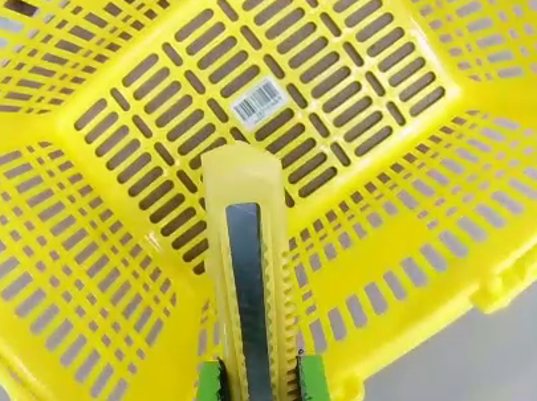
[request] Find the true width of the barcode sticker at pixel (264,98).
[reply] 1.0 inches.
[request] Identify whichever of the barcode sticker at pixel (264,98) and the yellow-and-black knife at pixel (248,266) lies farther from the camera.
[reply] The barcode sticker.
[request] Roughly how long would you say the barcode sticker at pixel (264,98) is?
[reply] 1.4 inches.
